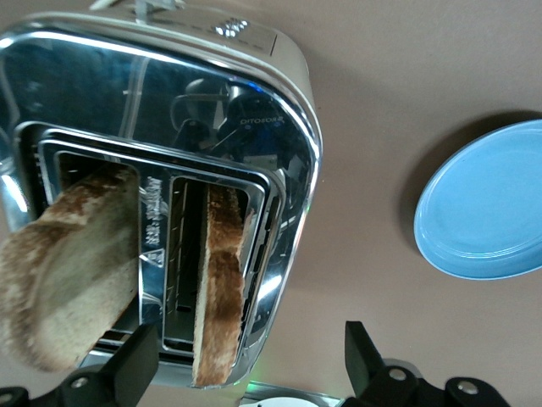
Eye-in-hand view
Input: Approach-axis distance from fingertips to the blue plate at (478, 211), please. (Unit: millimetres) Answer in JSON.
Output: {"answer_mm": 203}
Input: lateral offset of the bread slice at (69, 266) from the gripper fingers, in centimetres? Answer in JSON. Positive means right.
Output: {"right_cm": -8.3}
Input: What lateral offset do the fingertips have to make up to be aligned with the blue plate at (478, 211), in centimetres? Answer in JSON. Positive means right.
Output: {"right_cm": 23.8}
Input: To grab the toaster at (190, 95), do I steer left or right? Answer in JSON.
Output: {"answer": "left"}
